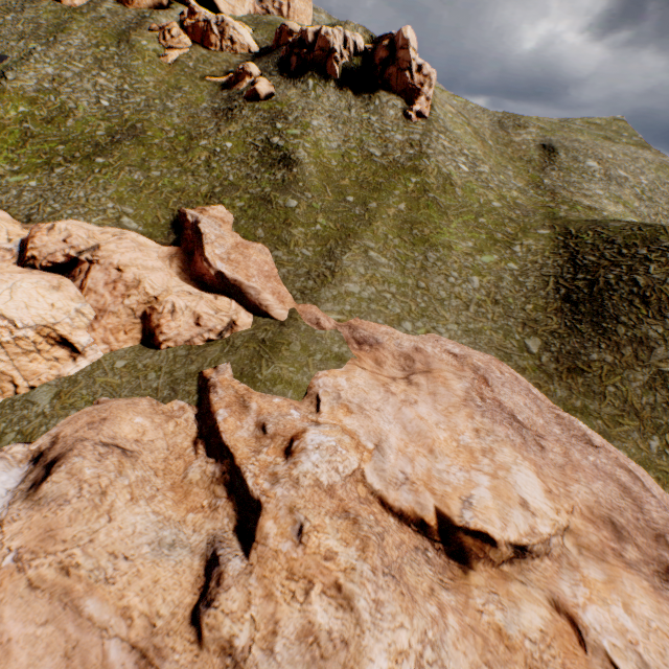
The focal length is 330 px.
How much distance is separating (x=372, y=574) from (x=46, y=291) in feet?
91.3

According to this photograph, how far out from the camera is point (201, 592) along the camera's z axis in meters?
12.4

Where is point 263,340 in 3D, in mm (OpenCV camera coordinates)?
(-5257, 428, 24922)

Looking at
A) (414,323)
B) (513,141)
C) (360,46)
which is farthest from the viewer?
(513,141)

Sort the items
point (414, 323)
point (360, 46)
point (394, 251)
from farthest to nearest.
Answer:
point (360, 46) → point (394, 251) → point (414, 323)

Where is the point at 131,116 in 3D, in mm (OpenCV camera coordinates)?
(-27409, -29381, 45094)

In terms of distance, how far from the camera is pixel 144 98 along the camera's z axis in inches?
1896

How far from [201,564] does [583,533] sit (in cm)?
1855

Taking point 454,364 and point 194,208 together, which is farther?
point 194,208

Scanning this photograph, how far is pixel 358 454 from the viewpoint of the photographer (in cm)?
1830

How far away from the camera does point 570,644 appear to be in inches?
548

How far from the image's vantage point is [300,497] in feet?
50.0

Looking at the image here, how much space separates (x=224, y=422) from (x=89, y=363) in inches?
504

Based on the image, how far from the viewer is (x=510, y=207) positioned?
40.6m

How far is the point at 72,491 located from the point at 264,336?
558 inches

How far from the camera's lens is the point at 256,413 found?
19.8 m

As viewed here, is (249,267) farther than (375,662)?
Yes

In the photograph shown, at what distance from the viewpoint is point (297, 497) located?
15.2 m

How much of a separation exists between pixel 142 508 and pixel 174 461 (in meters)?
3.02

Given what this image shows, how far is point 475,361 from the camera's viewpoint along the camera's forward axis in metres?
24.2

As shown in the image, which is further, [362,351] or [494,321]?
[494,321]

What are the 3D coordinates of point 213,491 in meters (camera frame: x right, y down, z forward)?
(-5.93, 7.72, 16.42)

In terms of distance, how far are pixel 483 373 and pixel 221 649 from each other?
20.4m
